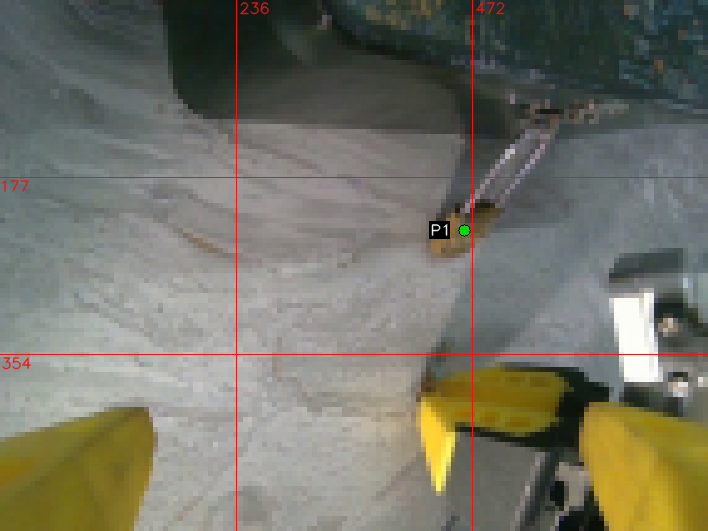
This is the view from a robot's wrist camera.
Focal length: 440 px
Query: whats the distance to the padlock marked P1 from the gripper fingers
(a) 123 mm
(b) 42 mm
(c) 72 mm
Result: a
